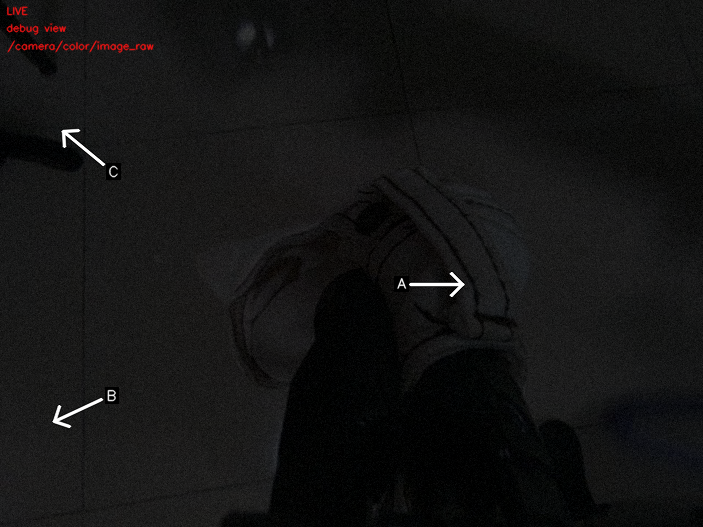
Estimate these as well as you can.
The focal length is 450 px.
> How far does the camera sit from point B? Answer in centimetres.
approximately 65.8 cm
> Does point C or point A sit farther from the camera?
point C
